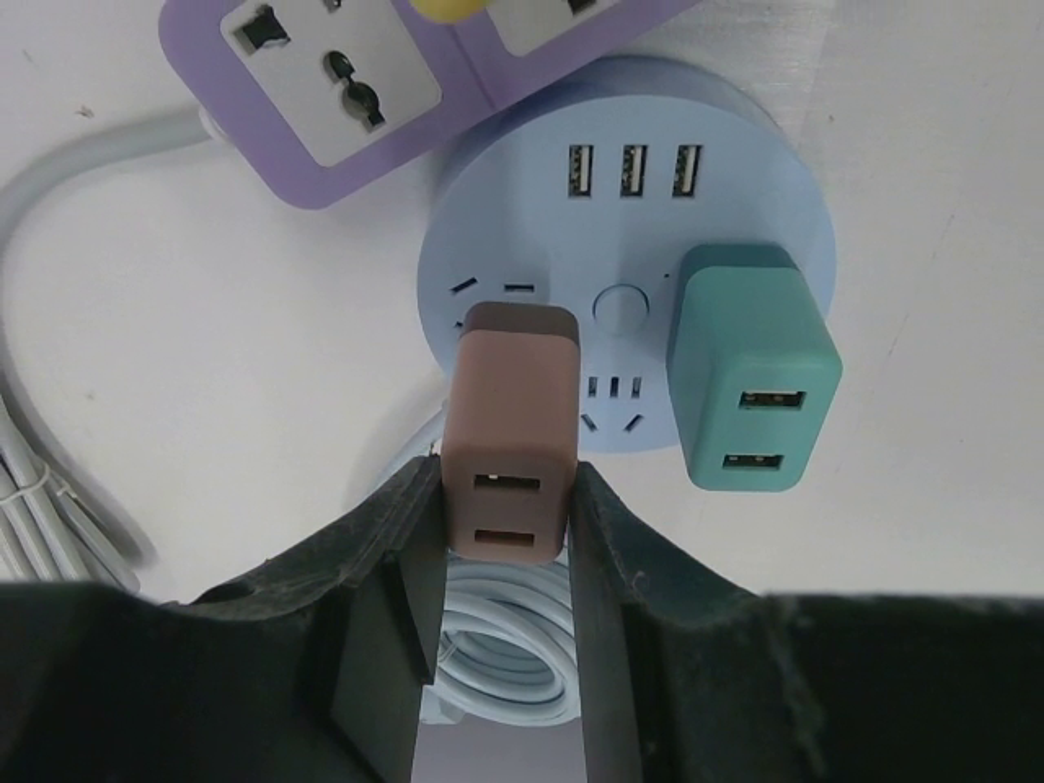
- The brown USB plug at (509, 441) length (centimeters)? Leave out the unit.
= 5.5
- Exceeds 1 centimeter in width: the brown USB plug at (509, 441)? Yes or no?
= Yes.
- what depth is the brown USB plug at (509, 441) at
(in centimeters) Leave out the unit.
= 12.0
